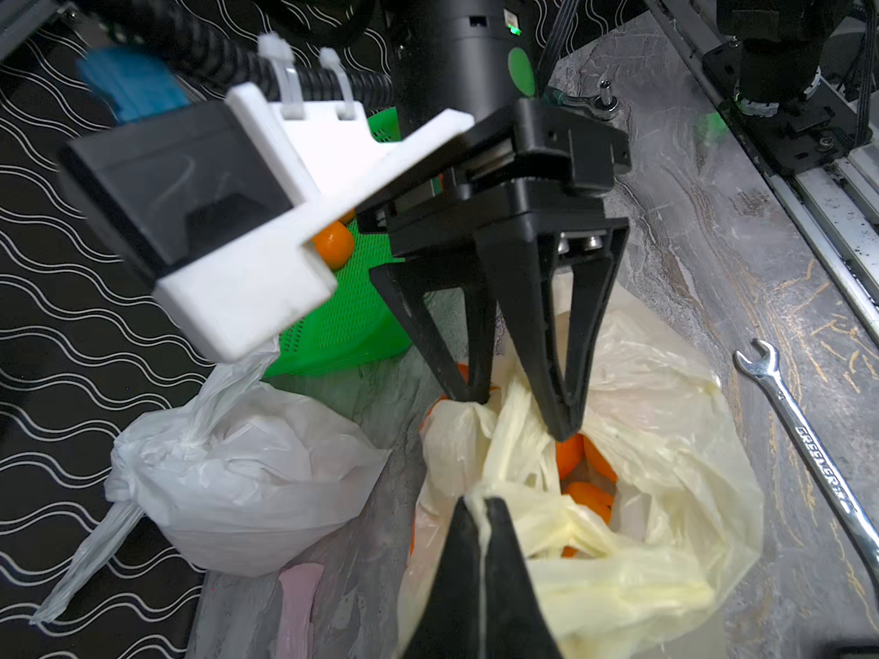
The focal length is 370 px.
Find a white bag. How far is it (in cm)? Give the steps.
Position in the image: (249, 470)
Edges: (133, 421), (235, 574)
Size in pixels = √((235 - 133)² + (574 - 421)²) = 184 px
Real size ≈ 16.2 cm
Depth = focal length × real size / size in pixels = 370 × 16.2 / 184 = 32.6 cm
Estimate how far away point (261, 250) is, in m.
0.074
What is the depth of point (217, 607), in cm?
42.9
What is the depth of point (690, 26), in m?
0.488
